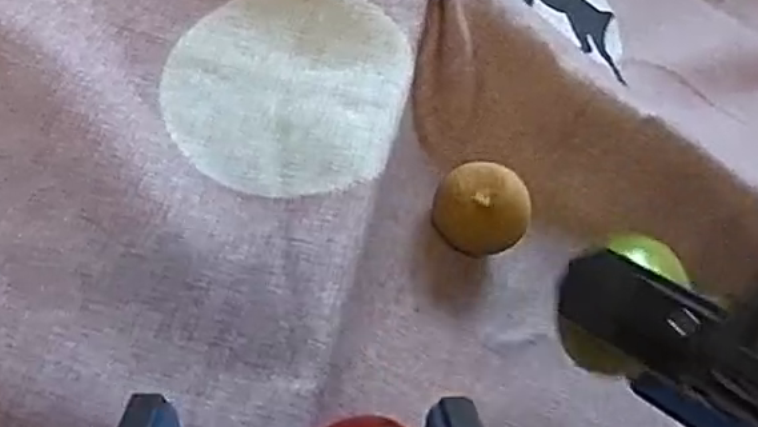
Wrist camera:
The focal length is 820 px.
Q: Planning a pinch grasp on the tan round fruit @ (480, 212): how wide is it? Tell me briefly.
A: Width-wise, the tan round fruit @ (480, 212) comes in at 2.8 centimeters.
Q: what is distance of the tan round fruit @ (480, 212) to the camera
Use a full sentence.
A: From where the picture was taken, the tan round fruit @ (480, 212) is about 22.2 centimeters away.
Q: How far is the pink spotted cloth @ (5, 7) located from the tan round fruit @ (480, 212)? Use a full sentence.
A: The straight-line distance between the pink spotted cloth @ (5, 7) and the tan round fruit @ (480, 212) is 13.8 centimeters.
